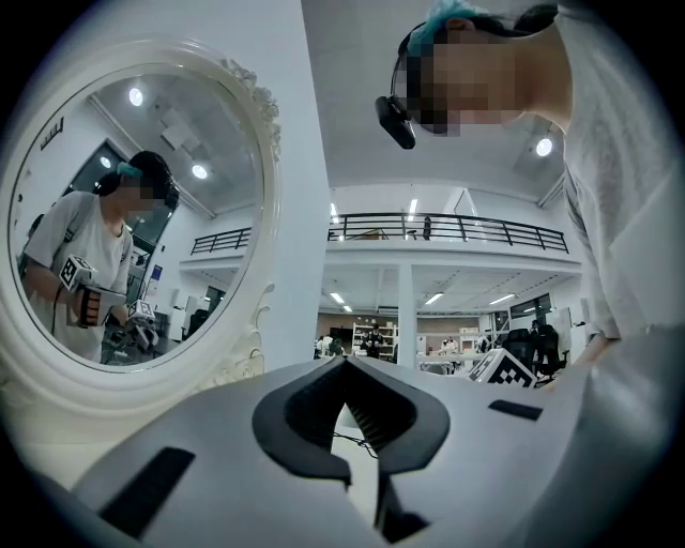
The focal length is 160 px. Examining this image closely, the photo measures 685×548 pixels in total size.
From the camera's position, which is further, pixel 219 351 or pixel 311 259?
pixel 311 259

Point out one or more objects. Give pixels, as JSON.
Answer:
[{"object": "mirror", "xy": [128, 215]}]

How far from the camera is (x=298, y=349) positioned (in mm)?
614

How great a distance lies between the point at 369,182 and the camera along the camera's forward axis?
13.959ft

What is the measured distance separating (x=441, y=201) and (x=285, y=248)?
214.49 inches

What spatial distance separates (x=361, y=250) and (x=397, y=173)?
2.690 meters

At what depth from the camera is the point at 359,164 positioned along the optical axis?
3868mm

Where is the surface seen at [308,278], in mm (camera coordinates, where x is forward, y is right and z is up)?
(750, -161, -15)

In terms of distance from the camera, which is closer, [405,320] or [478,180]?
[405,320]

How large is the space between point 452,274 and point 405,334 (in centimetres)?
189.5

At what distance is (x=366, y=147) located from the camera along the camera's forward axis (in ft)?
11.345

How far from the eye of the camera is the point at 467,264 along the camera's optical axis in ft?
9.100

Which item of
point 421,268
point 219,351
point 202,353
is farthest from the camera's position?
point 421,268

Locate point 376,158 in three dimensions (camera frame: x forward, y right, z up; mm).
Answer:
(3675, 883, 3091)

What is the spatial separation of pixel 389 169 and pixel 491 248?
3.229 meters

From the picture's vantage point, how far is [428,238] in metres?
3.335

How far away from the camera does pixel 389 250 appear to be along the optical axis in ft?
10.142

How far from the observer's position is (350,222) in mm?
3606
